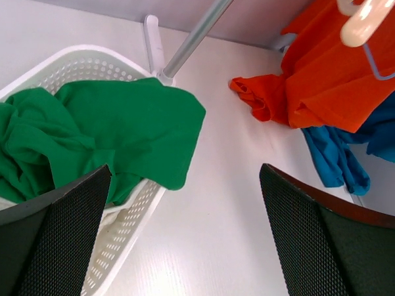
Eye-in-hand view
You're trying to reach the green garment seen at (106,126). Move left or right?
Answer:
left
If you want to line up with the white basket seen at (60,59), is it a left or a right move?
Answer:
left
Determine if the end effector, advanced 20 inches along its pointing direction, would still be short of the white basket seen at (60,59). True or false?
Answer:
false
How far away along the pointing direction is the green garment seen at (106,126) from the gripper fingertips? No need to be exact. Say it as you would aloud.
Answer:
six inches
